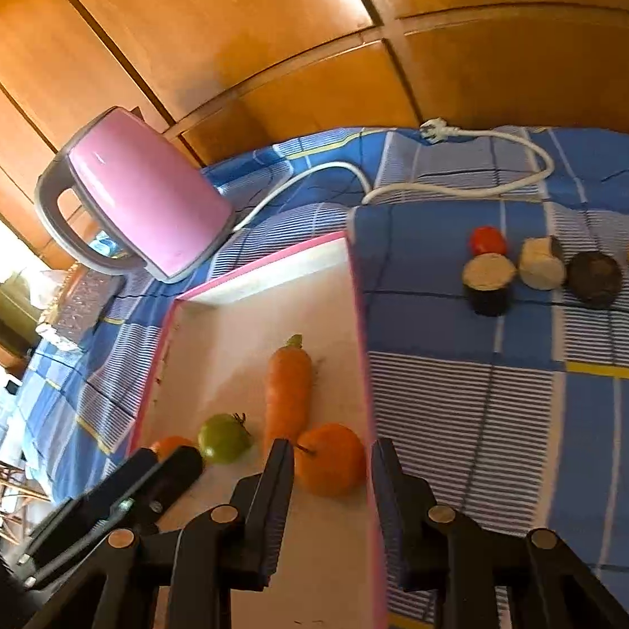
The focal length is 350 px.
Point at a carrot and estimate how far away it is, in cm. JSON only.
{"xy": [288, 384], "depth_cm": 20.9}
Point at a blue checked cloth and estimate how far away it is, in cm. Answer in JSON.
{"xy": [537, 441], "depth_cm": 15.3}
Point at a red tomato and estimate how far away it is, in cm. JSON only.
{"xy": [488, 240], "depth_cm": 21.4}
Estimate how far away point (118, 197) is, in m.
0.308
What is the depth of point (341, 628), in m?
0.136
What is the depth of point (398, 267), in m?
0.260
